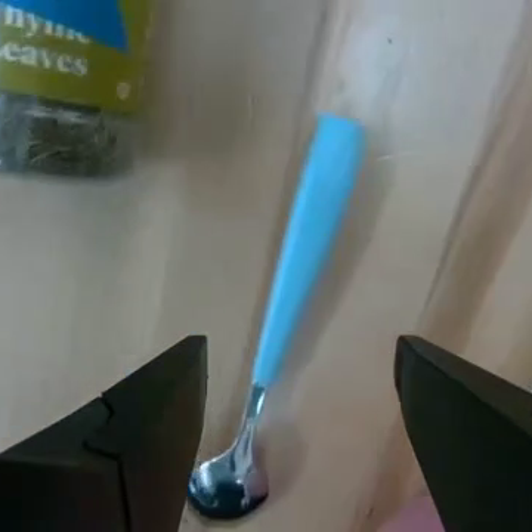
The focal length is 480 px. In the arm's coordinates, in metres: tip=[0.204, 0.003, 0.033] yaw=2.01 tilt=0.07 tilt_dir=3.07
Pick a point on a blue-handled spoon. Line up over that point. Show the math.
Blue-handled spoon: pixel (288, 319)
Spot straight below the gripper: (291, 293)
Error right in the picture: about -0.001 m
Error up in the picture: about -0.009 m
Picture right, in the arm's axes = (cos(yaw), sin(yaw)) = (cos(2.01), sin(2.01)) = (-0.425, 0.905)
Picture up, in the arm's axes = (-sin(yaw), cos(yaw)) = (-0.905, -0.425)
Move = error right * picture right + error up * picture up = -0.001 * (-0.425, 0.905) + (-0.009) * (-0.905, -0.425) = (0.009, 0.003) m
New position = tip + move = (0.204, 0.003) + (0.009, 0.003) = (0.213, 0.006) m
Distance to move = sqrt(0.009^2 + 0.003^2) = 0.009 m
Already lined up (within 0.02 m)? 0.009 < 0.02, so yes
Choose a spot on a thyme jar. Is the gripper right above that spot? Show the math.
Thyme jar: pixel (46, 82)
Spot straight below the gripper: (291, 293)
Error right in the picture: about -0.053 m
Error up in the picture: about 0.058 m
Picture right, in the arm's axes = (cos(yaw), sin(yaw)) = (cos(2.01), sin(2.01)) = (-0.425, 0.905)
Picture up, in the arm's axes = (-sin(yaw), cos(yaw)) = (-0.905, -0.425)
Move = error right * picture right + error up * picture up = -0.053 * (-0.425, 0.905) + 0.058 * (-0.905, -0.425) = (-0.030, -0.073) m
New position = tip + move = (0.204, 0.003) + (-0.030, -0.073) = (0.174, -0.070) m
Distance to move = sqrt((-0.030)^2 + (-0.073)^2) = 0.079 m
Lined up (within 0.02 m)? 0.079 >= 0.02, so no
